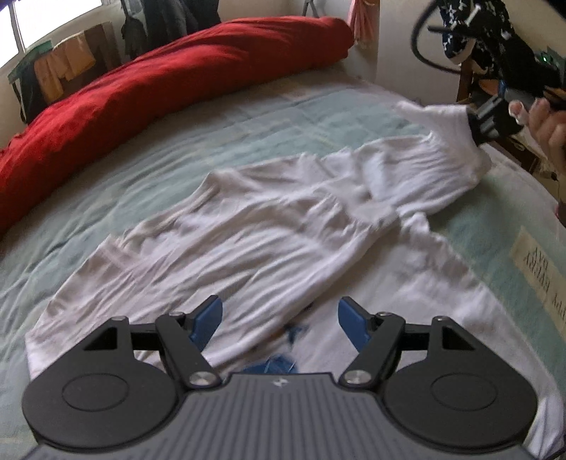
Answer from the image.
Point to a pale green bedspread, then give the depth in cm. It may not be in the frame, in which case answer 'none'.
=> (148, 183), 32.8 cm
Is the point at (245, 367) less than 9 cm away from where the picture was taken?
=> no
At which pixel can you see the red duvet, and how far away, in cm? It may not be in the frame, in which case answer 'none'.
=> (169, 81), 41.6 cm
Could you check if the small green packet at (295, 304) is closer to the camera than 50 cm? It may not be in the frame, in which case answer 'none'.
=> none
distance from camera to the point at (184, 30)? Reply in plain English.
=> Seen from the camera, the point at (184, 30) lies at a depth of 86.9 cm.
